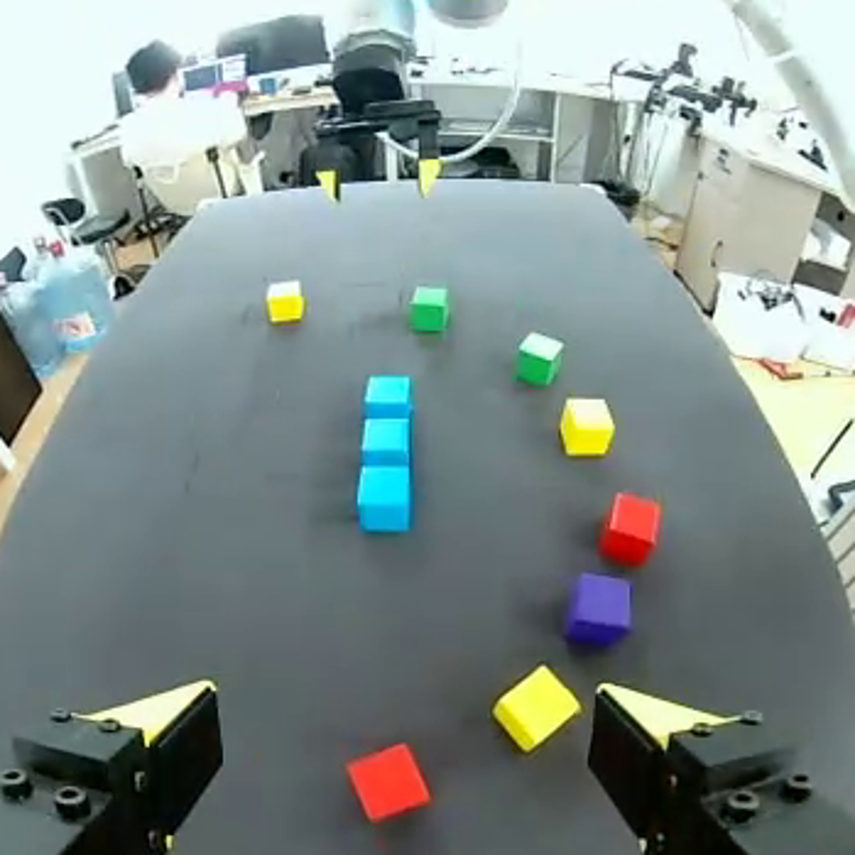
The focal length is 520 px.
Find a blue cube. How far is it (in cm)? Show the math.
Position in the image: (383, 486)
Endpoints: (384, 466), (384, 530)
Size in pixels = 530 - 466 = 64 px
Real size ≈ 4.0 cm
Distance = focal length · real size / size in pixels = 520 · 4.0 / 64 = 32.5 cm
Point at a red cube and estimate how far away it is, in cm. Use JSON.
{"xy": [388, 780], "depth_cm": 21.7}
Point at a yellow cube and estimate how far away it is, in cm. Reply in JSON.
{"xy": [540, 701], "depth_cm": 23.6}
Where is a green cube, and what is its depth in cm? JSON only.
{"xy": [432, 302], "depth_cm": 44.3}
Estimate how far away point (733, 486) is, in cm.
34.6
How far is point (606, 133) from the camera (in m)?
2.17
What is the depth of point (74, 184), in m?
2.03
